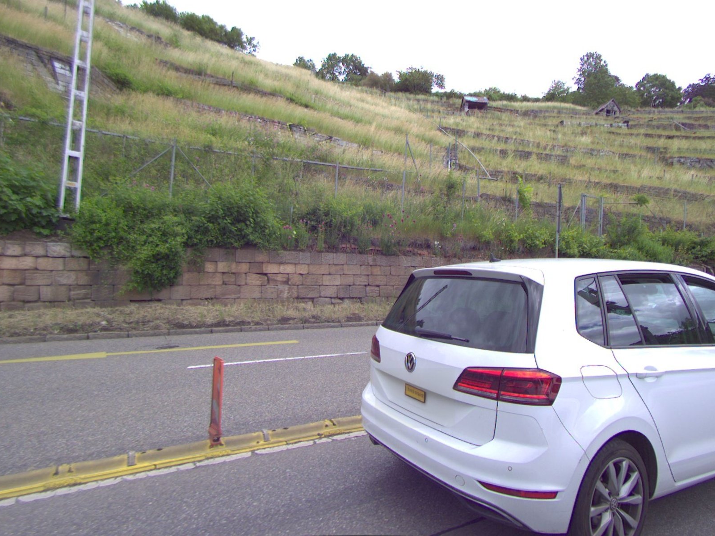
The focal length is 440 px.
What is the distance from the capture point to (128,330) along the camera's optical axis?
8766 millimetres

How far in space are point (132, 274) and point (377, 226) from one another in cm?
668

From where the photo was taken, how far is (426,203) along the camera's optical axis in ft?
48.5

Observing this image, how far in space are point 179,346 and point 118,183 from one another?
4249 millimetres

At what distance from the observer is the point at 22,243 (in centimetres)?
861

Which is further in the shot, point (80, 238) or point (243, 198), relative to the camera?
point (243, 198)

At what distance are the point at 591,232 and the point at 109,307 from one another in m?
16.8

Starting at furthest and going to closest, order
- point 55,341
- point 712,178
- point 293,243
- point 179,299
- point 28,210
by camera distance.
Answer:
point 712,178
point 293,243
point 179,299
point 28,210
point 55,341

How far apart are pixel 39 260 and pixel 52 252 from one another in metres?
0.26

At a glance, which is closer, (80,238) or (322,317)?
(80,238)

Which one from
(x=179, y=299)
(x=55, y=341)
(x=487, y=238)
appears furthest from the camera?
(x=487, y=238)

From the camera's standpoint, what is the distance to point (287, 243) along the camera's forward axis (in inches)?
448

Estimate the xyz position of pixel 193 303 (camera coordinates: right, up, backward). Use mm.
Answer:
(-3749, -793, -10119)

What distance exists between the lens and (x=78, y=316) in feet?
28.6

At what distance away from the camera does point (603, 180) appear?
90.9 feet

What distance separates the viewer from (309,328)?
10.2 metres

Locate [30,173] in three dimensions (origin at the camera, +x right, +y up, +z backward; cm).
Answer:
(-663, 184, -902)

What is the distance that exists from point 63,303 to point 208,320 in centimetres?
275

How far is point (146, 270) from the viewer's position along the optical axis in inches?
371

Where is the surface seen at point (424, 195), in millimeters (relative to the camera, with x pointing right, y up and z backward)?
(2324, 2402, -15184)

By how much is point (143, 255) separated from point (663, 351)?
30.3ft

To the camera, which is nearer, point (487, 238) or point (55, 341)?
point (55, 341)

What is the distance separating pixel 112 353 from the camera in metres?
7.23
